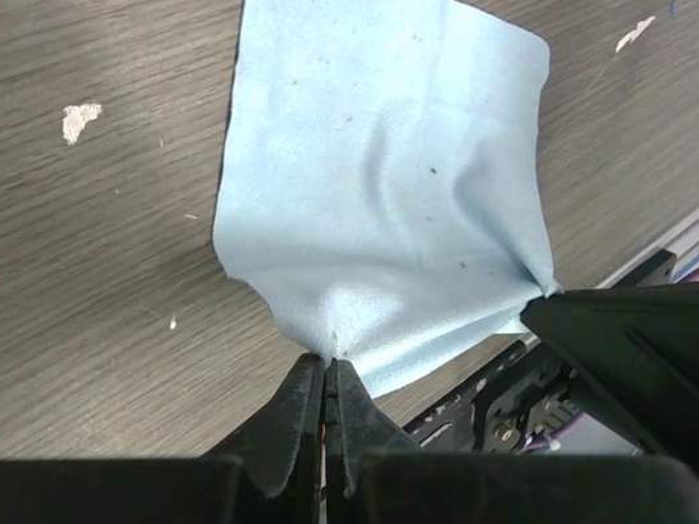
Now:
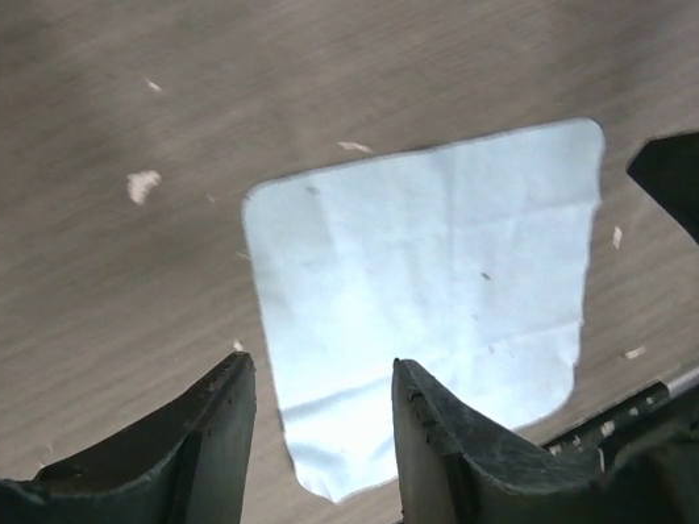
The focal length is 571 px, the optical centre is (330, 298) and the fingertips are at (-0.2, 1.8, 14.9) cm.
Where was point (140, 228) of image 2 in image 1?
[73, 176]
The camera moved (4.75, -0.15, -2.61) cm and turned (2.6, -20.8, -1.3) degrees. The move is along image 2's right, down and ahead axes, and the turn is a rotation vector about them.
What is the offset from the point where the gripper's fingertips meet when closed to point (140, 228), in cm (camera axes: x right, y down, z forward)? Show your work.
Same point in image 1: (73, 176)
Lens distortion: small
With the camera's turn undone = (73, 176) rotated by (-2.6, 20.8, 1.3) degrees = (299, 209)
Parallax in x = 299 - 140 = 159 px
Pixels from centre = 299 - 330 = -31 px
Depth = (focal length × move right - pixels from centre × move ahead) / parallax = (571 × 4.75 - (-31) × (-2.61)) / 159 = (2712.25 - 80.91) / 159 = 2631.34 / 159 = 16.5 cm
Right of the camera = (x - centre x) × depth / focal length = (140 - 330) × 16.5 / 571 = -5.5 cm
Down from the camera = (y - centre y) × depth / focal length = (228 - 298) × 16.5 / 571 = -2.0 cm
From the fingertips = (right, down, depth) - fingertips = (-5.5, -2.0, 16.5) - (-0.2, 1.8, 14.9) = (-5.3, -3.8, 1.6) cm
Would the fingertips close on that exact spot? no
